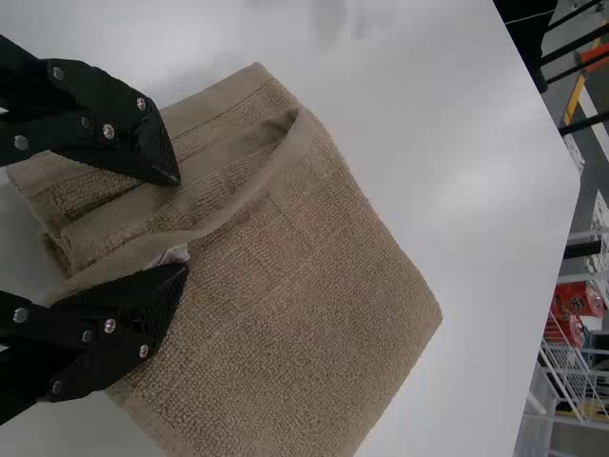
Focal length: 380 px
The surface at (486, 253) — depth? 42.6 centimetres
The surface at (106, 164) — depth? 14.3 centimetres
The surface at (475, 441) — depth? 33.0 centimetres
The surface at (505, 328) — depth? 40.9 centimetres
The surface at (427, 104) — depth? 43.3 centimetres
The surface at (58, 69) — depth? 11.1 centimetres
